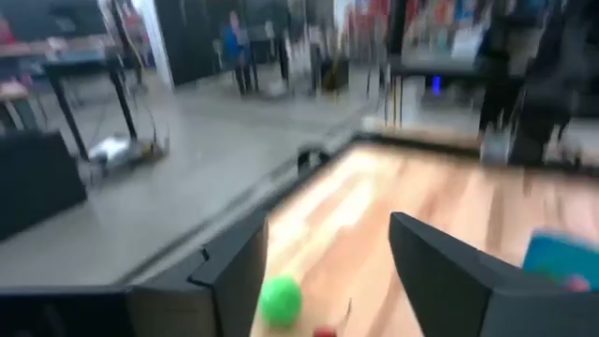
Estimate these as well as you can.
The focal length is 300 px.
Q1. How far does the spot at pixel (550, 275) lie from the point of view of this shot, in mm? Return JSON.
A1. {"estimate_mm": 339}

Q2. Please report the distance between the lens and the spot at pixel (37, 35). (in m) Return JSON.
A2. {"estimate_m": 2.715}

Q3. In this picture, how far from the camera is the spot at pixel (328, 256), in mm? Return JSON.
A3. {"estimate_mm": 421}

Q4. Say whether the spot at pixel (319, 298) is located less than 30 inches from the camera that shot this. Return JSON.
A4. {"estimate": true}

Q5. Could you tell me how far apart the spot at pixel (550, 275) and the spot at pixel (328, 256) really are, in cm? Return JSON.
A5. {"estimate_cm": 25.9}

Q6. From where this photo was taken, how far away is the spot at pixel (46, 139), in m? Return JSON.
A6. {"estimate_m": 1.902}

